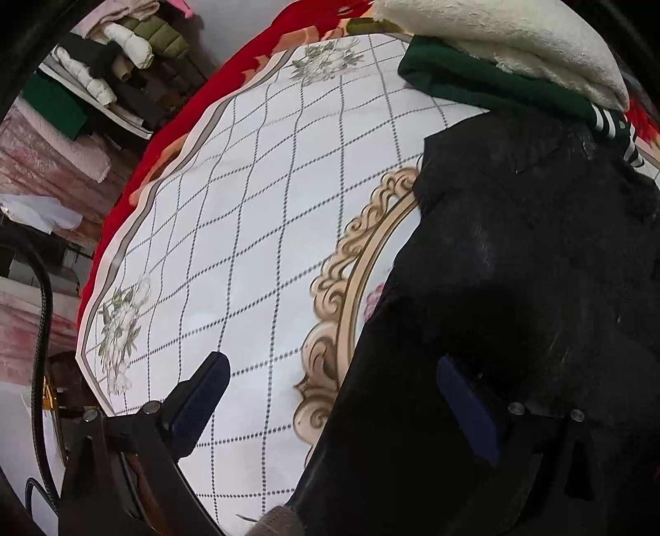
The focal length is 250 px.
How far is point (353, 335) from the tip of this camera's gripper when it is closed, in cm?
6.9

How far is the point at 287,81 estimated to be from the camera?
332 mm

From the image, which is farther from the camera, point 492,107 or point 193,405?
point 492,107

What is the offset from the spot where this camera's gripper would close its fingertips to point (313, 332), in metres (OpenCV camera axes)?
(-0.017, 0.010, 0.078)

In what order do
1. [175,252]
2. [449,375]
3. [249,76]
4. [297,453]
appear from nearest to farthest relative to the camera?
[449,375] < [297,453] < [175,252] < [249,76]

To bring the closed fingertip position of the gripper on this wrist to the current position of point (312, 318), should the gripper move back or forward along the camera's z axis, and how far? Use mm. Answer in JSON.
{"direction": "forward", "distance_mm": 81}

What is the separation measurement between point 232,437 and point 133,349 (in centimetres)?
20.5

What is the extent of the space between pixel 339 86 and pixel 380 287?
0.305 metres

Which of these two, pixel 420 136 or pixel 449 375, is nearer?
pixel 449 375

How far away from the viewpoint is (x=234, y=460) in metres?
0.189

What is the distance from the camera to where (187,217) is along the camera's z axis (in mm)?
290

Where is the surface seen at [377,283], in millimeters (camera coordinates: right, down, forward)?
(36, 4, 204)

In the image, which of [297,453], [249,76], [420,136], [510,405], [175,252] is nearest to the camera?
[510,405]

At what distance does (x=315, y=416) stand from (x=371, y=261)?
13.9cm

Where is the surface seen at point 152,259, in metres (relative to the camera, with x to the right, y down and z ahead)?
(-0.260, -0.029, 0.292)

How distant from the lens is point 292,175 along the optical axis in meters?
0.261

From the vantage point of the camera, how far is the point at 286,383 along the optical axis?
0.202 meters

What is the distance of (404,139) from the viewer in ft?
0.772

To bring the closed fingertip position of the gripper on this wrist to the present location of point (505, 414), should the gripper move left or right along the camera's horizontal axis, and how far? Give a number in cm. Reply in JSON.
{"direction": "right", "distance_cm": 5.7}

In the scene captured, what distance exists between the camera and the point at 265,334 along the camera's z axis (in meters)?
0.220

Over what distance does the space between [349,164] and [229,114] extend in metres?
0.261

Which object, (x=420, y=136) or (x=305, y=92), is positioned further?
(x=305, y=92)

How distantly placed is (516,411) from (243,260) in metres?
0.253

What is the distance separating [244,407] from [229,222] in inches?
7.90

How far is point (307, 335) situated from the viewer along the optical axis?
8.23 inches

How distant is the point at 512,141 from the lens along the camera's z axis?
0.177 m

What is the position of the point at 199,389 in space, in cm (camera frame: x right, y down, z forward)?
(-5.1, 4.1, 7.8)
